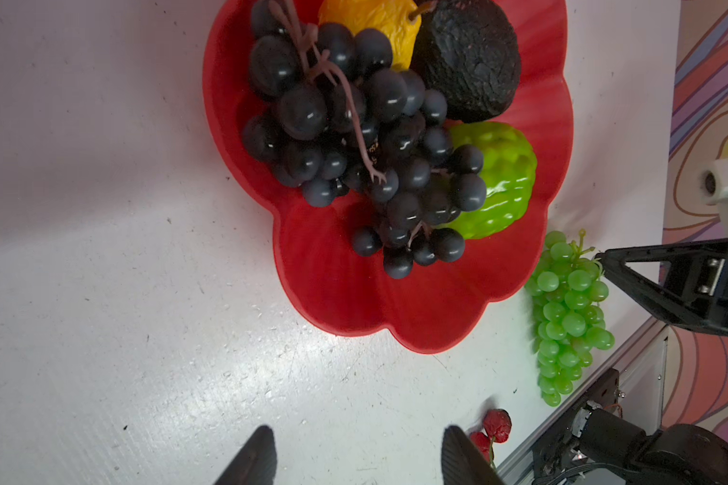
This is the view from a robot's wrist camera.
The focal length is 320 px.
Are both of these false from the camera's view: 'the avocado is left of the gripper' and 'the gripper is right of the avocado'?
Yes

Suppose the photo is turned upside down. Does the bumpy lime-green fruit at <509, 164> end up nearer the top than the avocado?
Yes

